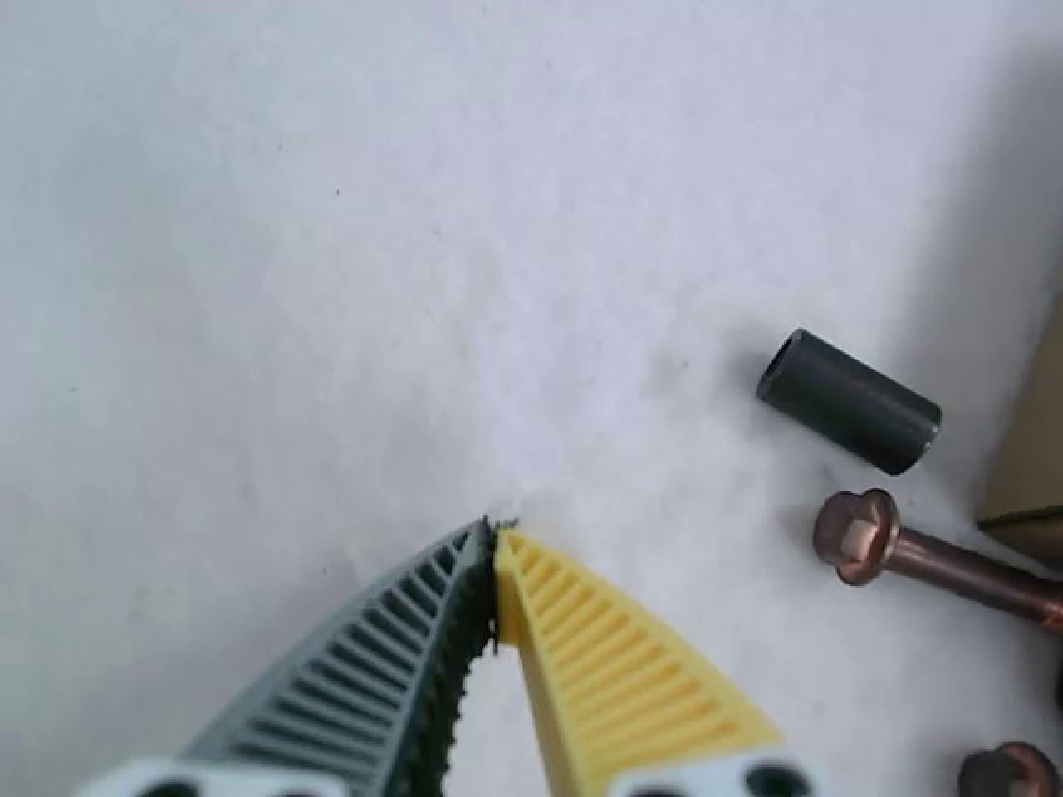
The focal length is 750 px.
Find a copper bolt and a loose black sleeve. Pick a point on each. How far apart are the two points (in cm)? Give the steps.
Copper bolt: pixel (929, 557), depth ≈ 15.2 cm
Loose black sleeve: pixel (847, 402), depth ≈ 15.6 cm
Difference across the image ≈ 3.4 cm
Depth difference = 15.6 − 15.2 = 0.4 cm
Distance = √(difference across the image² + depth difference²) = √(3.4² + 0.4²) = 3.4 cm
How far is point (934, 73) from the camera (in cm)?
19.7
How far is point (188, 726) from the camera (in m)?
0.15
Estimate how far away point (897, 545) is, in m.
0.15
